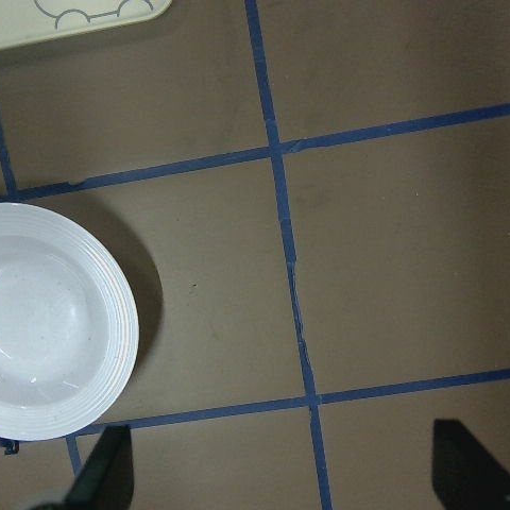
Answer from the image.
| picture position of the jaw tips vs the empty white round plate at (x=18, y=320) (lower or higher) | lower |
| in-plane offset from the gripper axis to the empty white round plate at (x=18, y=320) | 22.9 centimeters left / 3.4 centimeters down |
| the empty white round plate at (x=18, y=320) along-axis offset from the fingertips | 31.2 centimeters |
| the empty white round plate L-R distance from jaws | 22.9 centimeters left |
